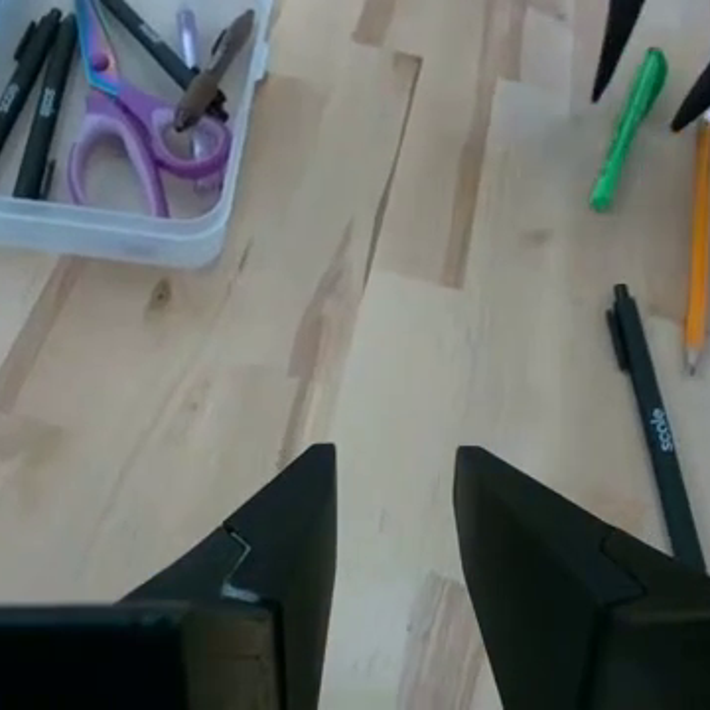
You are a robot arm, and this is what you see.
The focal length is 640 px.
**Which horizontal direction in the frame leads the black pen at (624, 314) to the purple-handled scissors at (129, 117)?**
left

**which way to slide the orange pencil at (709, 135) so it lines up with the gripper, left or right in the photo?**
left

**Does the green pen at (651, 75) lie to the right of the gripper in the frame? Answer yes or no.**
yes

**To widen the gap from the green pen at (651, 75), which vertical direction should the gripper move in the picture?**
down

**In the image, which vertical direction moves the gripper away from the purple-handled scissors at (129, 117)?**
down

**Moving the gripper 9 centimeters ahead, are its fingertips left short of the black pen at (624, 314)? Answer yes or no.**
yes

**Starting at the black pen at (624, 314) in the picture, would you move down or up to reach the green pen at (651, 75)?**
up

